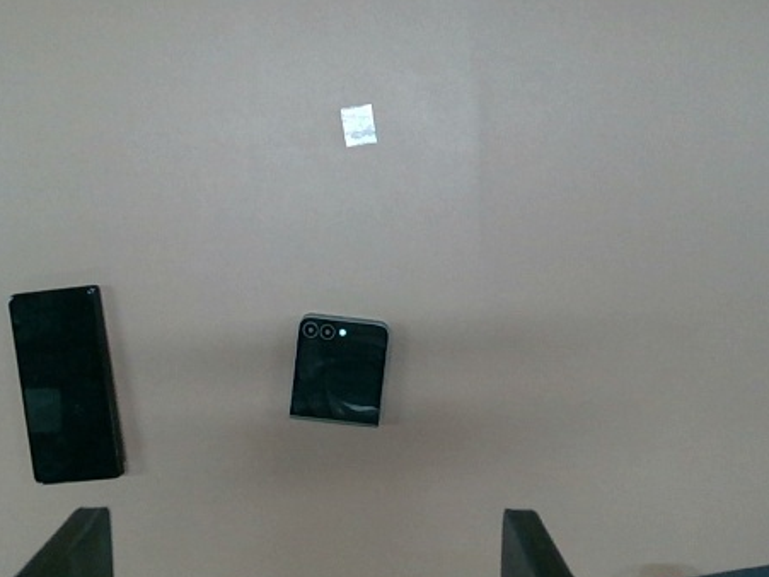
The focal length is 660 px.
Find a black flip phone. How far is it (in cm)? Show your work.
Location: (58, 326)
Opposite edges: (53, 290), (81, 479)
Apparent span = √((81 − 53)² + (479 − 290)²) = 191 px
Physical span ≈ 15.8 cm
Distance from the camera = focal length × physical span / apparent span = 660 × 15.8 / 191 = 54.6 cm
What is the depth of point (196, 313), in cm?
53.0
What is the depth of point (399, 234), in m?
0.520
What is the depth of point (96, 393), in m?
0.534
